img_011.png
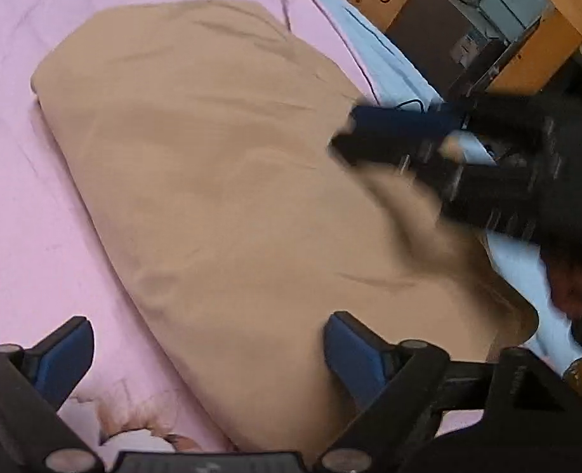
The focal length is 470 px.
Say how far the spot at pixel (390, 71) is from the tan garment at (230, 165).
356 mm

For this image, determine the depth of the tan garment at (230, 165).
190 mm

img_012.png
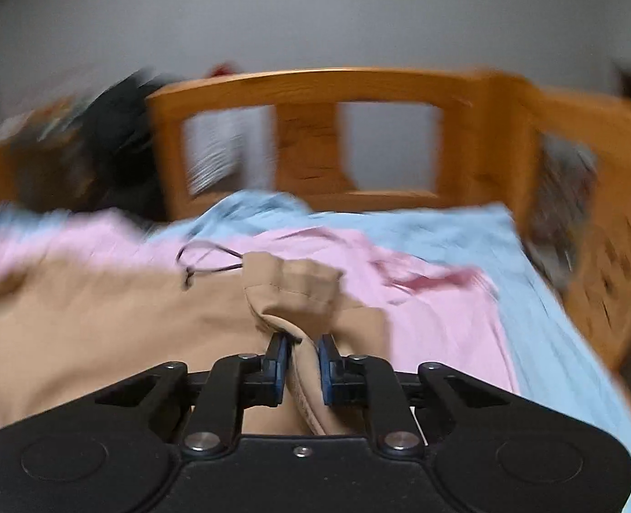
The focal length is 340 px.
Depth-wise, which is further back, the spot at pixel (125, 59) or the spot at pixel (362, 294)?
The spot at pixel (125, 59)

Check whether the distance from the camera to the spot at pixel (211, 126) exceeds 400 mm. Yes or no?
Yes

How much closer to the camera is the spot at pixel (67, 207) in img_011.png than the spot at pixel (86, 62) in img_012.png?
1599 mm

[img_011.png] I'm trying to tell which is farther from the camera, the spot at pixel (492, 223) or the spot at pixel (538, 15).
The spot at pixel (538, 15)

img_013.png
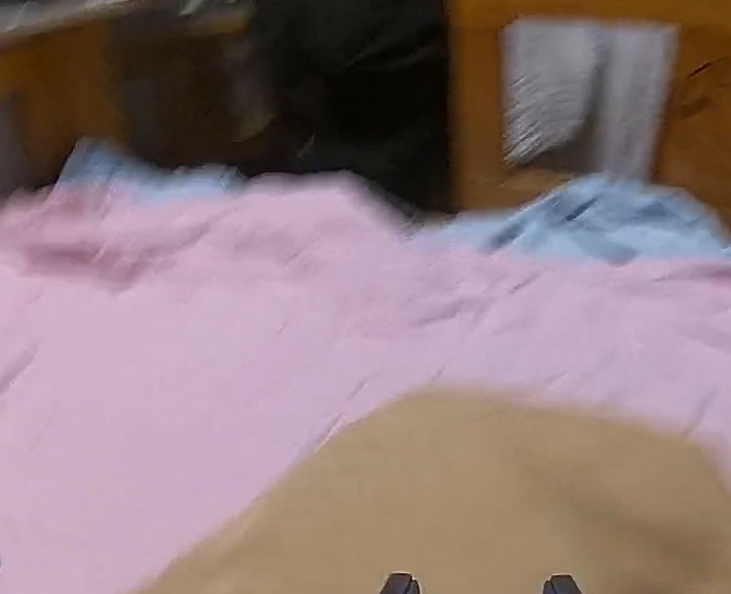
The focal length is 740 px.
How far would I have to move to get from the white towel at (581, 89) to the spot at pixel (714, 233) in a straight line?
502 mm

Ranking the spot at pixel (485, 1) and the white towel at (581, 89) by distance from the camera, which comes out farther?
The white towel at (581, 89)

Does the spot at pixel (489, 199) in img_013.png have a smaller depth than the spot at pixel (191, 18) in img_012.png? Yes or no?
Yes

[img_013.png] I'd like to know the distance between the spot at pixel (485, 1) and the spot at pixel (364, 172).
425 mm

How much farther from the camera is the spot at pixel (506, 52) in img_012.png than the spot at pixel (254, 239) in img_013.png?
1037 mm

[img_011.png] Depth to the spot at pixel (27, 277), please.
209 mm

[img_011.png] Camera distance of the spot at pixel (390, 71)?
485 mm

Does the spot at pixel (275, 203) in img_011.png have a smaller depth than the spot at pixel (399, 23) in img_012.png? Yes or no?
Yes

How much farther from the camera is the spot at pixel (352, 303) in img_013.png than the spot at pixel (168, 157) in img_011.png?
345 mm

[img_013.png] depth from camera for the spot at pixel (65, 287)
612 mm

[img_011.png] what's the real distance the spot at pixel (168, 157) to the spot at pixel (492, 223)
132 mm

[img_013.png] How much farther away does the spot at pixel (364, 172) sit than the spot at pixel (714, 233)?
467 mm

